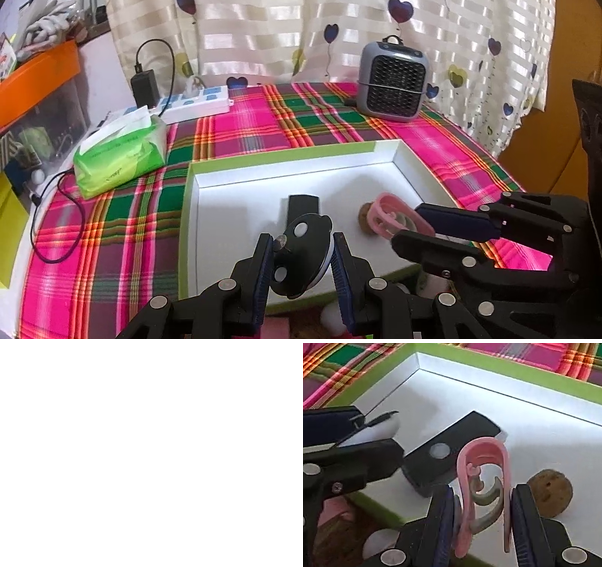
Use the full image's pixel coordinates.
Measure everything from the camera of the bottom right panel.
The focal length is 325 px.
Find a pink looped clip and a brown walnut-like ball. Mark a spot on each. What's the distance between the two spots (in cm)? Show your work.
Pink looped clip: at (484, 486), depth ≈ 13.5 cm
Brown walnut-like ball: at (552, 490), depth ≈ 17.5 cm
Offset across the image ≈ 4.1 cm
Depth offset = 17.5 − 13.5 = 4.0 cm
Straight-line distance = √(offset across the image² + depth offset²) = √(4.1² + 4.0²) = 5.7 cm
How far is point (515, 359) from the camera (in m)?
0.318
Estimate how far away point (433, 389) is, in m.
0.282
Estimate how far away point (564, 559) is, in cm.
7.5
